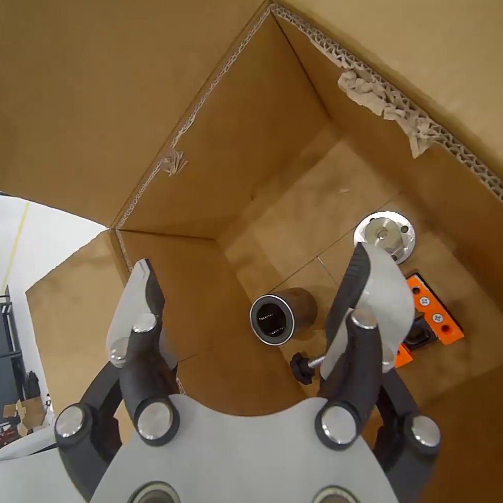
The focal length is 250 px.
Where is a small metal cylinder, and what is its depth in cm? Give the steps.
Pixel: (276, 316)
Opposite edges: (270, 294), (296, 333)
Span in the image = √((296 - 270)² + (333 - 294)²) = 47 px
Actual span ≈ 4.3 cm
Depth = focal length × actual span / span in the image = 250 × 4.3 / 47 = 22.9 cm
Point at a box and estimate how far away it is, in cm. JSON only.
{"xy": [231, 140], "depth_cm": 22.9}
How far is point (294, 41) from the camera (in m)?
0.170
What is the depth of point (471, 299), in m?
0.209
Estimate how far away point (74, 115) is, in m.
0.165
